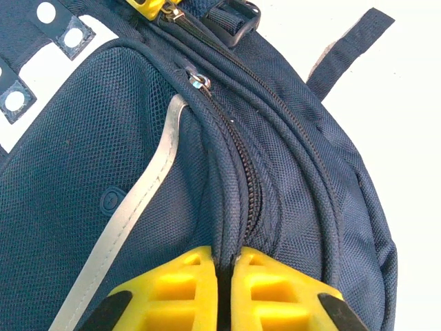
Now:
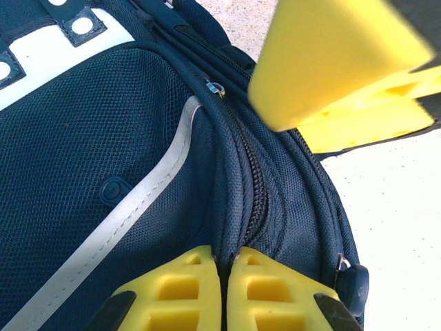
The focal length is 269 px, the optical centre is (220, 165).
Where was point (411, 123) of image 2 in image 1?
out of view
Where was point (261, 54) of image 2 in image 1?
moved
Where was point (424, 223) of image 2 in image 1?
out of view
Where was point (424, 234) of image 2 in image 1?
out of view
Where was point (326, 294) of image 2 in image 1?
on the gripper
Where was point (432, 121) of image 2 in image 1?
out of view
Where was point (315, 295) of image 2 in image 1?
on the gripper
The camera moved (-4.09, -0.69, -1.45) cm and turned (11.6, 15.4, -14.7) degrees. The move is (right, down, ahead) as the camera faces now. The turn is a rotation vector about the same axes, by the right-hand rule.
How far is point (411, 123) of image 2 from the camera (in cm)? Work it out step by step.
Match in image 1: out of view, so can't triangulate
Depth ≈ 11.4 cm
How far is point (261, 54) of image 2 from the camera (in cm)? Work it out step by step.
Match in image 1: it moved, so can't triangulate
Depth ≈ 6.8 cm
